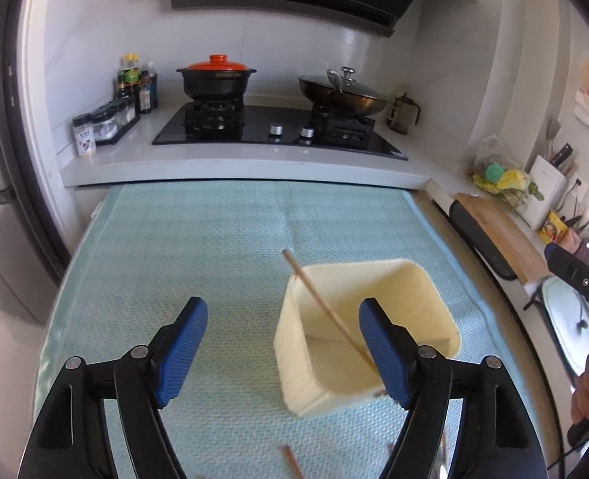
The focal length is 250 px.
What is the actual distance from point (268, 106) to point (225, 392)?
0.976m

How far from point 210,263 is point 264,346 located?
0.514 feet

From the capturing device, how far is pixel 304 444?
0.206 meters

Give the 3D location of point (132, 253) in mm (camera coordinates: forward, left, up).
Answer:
(353, 268, -25)

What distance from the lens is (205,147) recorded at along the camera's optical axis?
1.787 ft

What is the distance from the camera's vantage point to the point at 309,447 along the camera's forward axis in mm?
203

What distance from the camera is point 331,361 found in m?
0.285

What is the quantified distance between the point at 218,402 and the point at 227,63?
79.5 centimetres

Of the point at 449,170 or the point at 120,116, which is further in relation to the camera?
the point at 449,170

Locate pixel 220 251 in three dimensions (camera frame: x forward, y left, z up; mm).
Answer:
(395, 120, -19)

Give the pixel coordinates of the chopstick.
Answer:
(326, 310)

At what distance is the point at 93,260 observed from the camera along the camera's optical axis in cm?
32.1

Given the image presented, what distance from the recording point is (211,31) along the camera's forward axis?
26.90 inches

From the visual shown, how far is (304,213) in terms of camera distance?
19.97 inches

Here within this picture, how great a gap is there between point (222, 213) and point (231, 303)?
198mm

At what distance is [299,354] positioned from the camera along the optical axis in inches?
7.43

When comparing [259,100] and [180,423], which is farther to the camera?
[259,100]

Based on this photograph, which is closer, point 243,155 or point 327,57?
point 243,155
